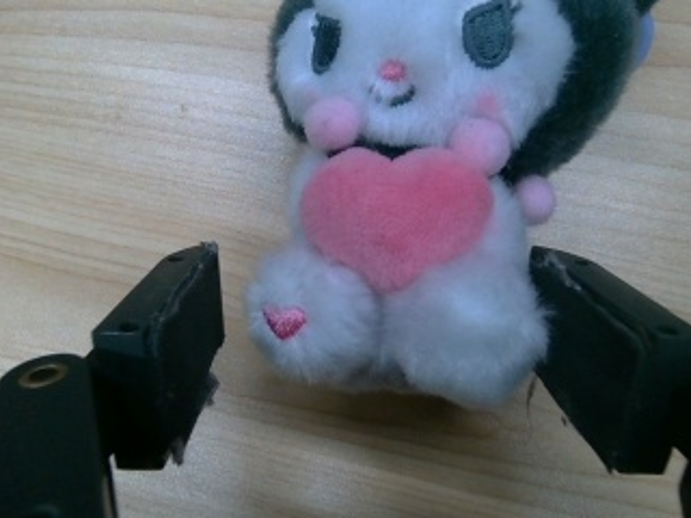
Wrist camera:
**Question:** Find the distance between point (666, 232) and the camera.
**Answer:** About 12.6 cm.

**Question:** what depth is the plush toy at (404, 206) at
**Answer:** About 7.8 cm.

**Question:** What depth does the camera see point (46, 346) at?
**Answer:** About 12.0 cm.

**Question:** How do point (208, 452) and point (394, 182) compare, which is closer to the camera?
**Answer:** Point (394, 182).

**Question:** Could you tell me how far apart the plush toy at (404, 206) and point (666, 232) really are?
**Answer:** About 8.9 cm.

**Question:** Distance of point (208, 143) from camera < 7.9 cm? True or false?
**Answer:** False.

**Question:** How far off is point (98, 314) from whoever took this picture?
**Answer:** About 12.2 cm.

